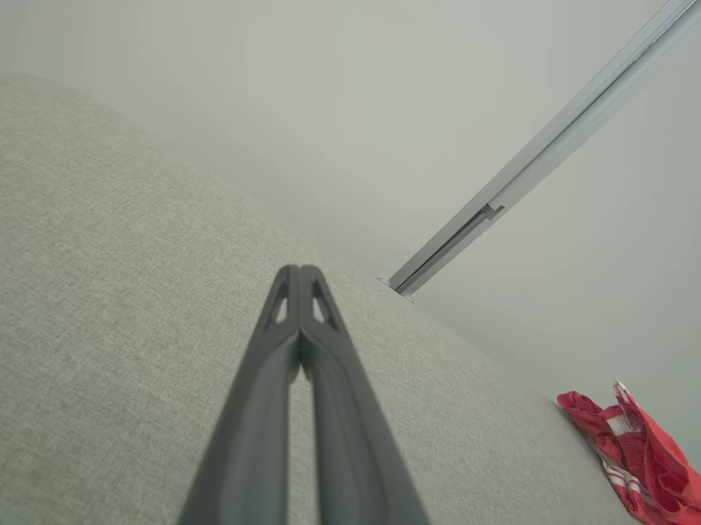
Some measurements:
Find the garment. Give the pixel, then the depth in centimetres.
(646, 460), 46.2 centimetres
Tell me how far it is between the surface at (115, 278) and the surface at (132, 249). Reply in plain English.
Roughly 3.2 centimetres in a straight line.
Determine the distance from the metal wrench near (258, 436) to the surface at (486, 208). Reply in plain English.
I don't see any metal wrench in this image.
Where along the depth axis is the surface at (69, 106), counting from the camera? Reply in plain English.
The surface at (69, 106) sits about 33.1 centimetres away.
